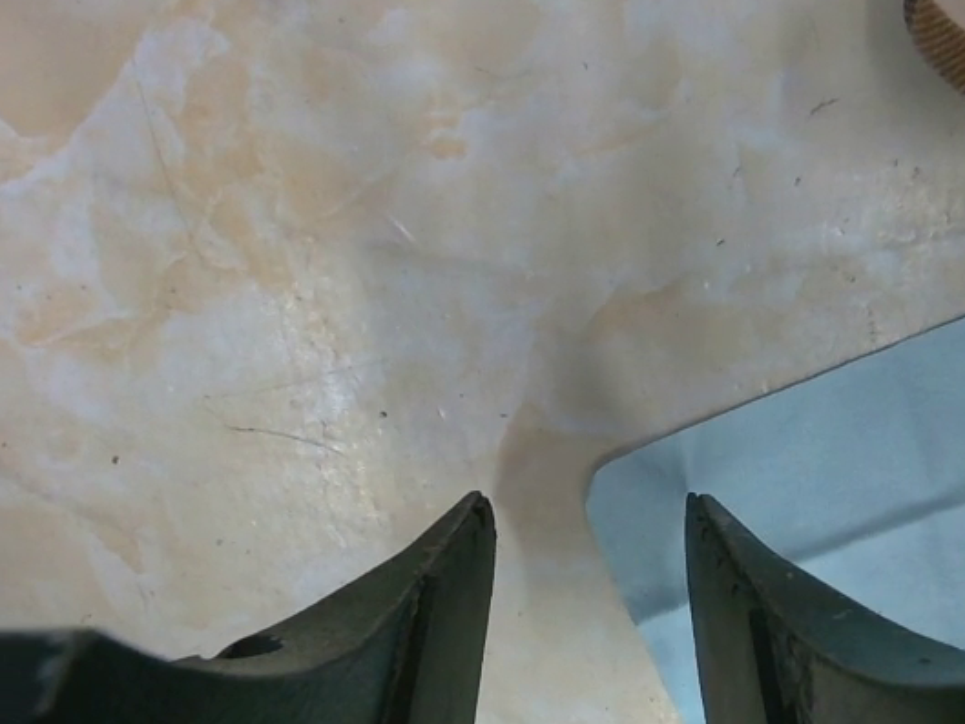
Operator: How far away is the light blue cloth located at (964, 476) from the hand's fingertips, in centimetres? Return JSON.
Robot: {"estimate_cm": 8.1}
